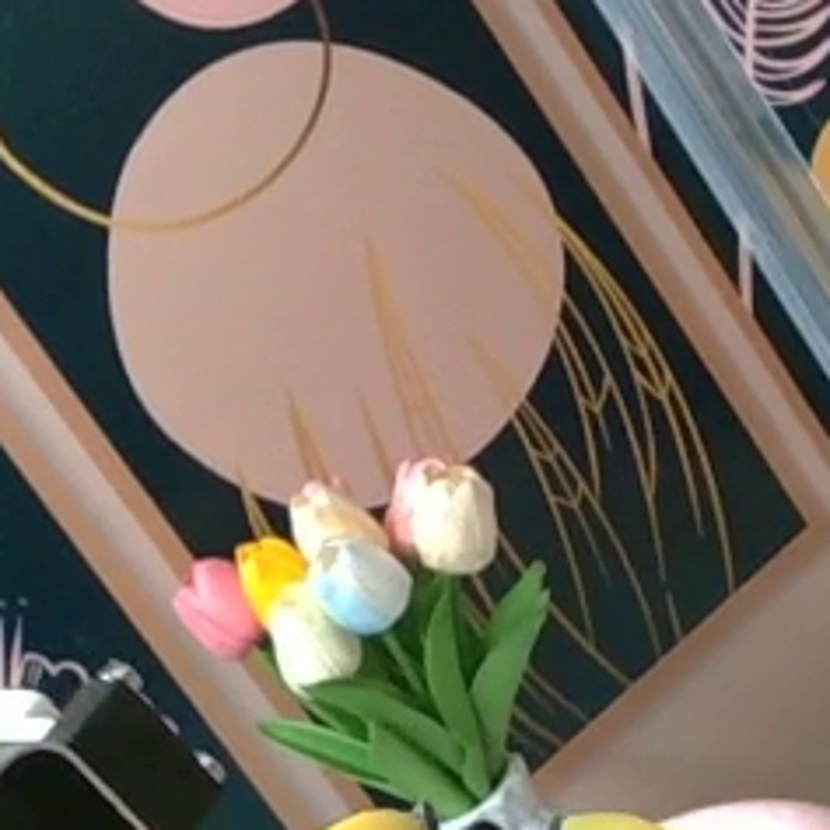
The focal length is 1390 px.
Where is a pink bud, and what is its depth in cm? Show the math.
Pixel: (211, 600)
Endpoints: (191, 578), (255, 642)
Size in the image = √((255 − 191)² + (642 − 578)²) = 91 px
Physical size ≈ 3.9 cm
Distance = focal length × physical size / size in the image = 1390 × 3.9 / 91 = 59.6 cm
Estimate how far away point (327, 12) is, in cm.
75.6
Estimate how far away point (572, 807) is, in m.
0.766
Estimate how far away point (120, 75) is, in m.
0.713
